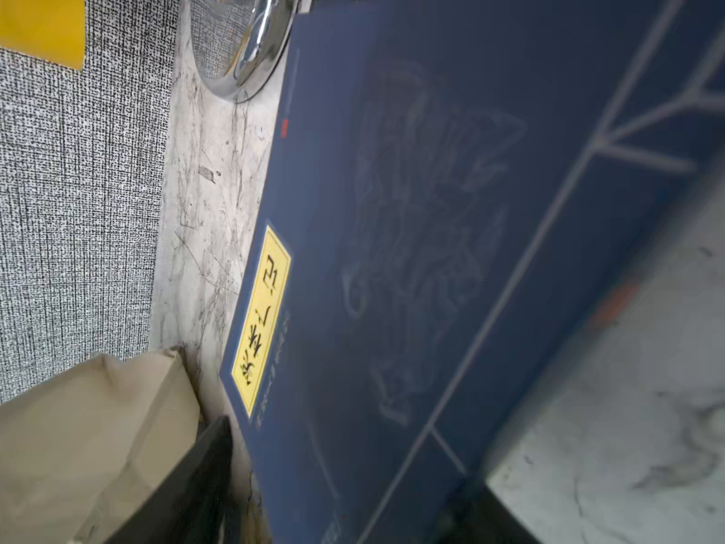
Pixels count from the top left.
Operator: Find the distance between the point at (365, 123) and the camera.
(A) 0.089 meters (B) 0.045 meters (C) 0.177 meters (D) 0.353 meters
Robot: A
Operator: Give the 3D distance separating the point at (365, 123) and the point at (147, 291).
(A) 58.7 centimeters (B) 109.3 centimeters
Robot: A
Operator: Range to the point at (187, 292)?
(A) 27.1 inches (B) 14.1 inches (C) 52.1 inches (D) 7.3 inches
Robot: B
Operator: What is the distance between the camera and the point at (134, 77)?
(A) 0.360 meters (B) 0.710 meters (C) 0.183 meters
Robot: A
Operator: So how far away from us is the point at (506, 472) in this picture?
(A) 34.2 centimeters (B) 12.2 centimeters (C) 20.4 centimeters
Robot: B
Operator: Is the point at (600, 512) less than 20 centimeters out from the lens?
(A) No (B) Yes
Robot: B
